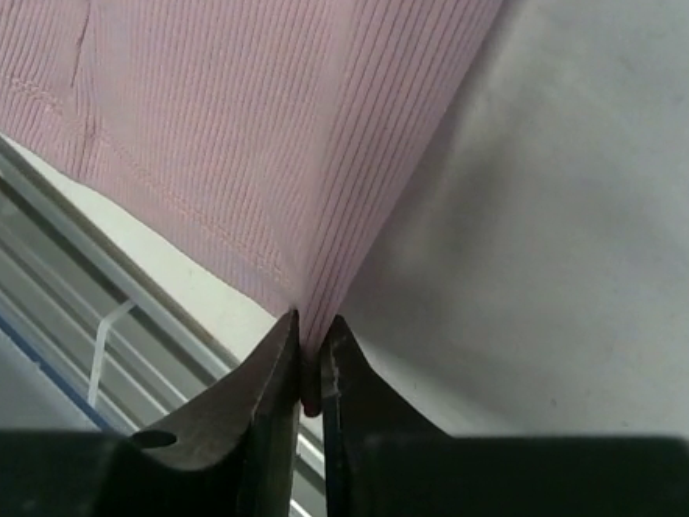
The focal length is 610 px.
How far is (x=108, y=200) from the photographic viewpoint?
0.188 meters

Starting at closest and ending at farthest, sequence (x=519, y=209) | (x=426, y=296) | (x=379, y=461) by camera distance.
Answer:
(x=379, y=461), (x=519, y=209), (x=426, y=296)

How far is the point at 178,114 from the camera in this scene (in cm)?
14.9

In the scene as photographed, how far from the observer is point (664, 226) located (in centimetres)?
10.1

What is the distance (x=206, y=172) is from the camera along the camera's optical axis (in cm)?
15.3

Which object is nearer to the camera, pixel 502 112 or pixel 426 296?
pixel 502 112

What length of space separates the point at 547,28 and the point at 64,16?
12.5 centimetres

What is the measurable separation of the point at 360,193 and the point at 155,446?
0.067 metres

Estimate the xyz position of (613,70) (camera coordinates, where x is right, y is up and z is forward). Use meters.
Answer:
(0.042, 0.029, 0.095)

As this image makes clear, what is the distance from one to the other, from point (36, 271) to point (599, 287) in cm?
21.7

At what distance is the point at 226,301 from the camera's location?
0.178 m

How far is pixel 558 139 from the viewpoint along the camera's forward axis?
104 mm

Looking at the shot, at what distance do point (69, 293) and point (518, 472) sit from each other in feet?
0.779

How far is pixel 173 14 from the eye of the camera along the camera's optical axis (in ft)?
0.446

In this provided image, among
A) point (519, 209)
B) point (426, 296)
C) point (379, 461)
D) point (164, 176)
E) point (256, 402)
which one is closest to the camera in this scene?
point (379, 461)

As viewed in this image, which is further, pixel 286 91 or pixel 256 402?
pixel 286 91

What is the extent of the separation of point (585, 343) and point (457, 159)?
0.144 feet

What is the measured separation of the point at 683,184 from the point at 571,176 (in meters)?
0.017

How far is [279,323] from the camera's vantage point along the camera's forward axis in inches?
5.29

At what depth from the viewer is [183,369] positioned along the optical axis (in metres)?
0.216

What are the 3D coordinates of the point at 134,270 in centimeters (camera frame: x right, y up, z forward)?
(-6.9, -0.4, 20.0)

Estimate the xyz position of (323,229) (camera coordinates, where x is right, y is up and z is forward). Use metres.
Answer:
(-0.004, 0.006, 0.127)
